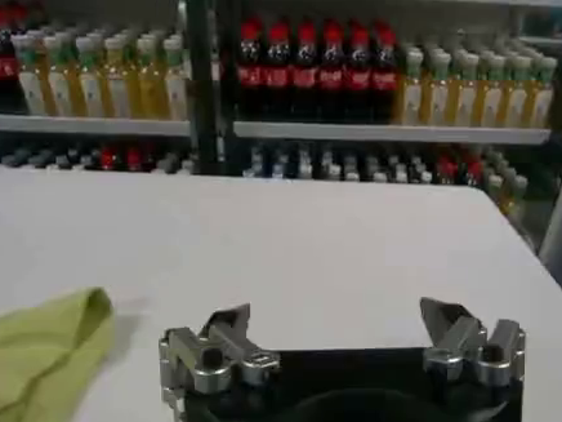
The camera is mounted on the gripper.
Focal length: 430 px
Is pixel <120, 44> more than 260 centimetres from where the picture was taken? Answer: no
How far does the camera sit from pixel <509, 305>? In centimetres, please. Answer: Around 40.3 centimetres.
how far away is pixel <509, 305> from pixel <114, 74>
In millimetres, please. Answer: The distance is about 1065 millimetres.
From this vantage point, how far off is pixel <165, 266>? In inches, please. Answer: I'd say 18.4 inches.
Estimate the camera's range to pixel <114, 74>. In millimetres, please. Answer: Approximately 1130 millimetres.
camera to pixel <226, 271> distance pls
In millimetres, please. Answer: Approximately 459 millimetres.
